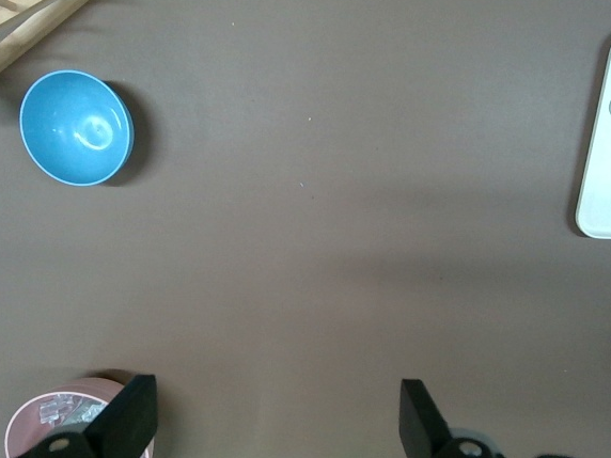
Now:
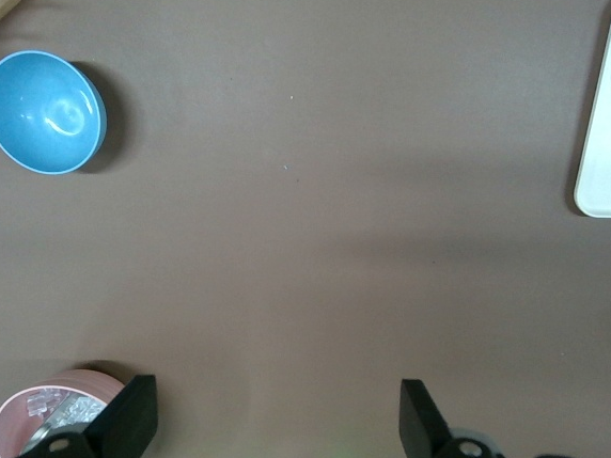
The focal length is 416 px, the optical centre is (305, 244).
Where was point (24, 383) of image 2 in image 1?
[38, 390]
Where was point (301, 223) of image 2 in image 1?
[315, 238]
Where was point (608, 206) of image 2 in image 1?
[608, 228]
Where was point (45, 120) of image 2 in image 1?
[74, 134]
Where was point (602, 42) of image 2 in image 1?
[601, 74]
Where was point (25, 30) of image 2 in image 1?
[61, 51]
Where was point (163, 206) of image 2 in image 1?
[183, 219]
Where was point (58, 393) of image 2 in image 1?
[70, 400]
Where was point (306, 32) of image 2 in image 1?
[324, 59]
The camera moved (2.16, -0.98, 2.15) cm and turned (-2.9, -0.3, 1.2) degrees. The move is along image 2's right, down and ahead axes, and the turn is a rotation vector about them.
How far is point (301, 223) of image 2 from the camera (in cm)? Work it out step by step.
Same point in image 1: (315, 238)
Lens distortion: small
Without the rotation = (315, 238) rotated by (2.9, 0.3, -1.2) degrees = (317, 217)
Disparity in x = 317 − 301 = 16 px
Pixels from centre = 317 − 305 = 12 px
Depth = (focal length × move right − pixels from centre × move ahead) ÷ disparity = (416 × 2.16 − 12 × 2.15) ÷ 16 = (898.56 − 25.8) ÷ 16 = 872.76 ÷ 16 = 54.5 cm
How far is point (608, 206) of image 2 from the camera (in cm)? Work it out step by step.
Same point in image 1: (608, 228)
Lens distortion: small
Without the rotation = (608, 228) rotated by (2.9, 0.3, -1.2) degrees = (612, 200)
Disparity in y = 200 − 206 = -6 px, too small to triangulate
Estimated depth ≈ 53.1 cm
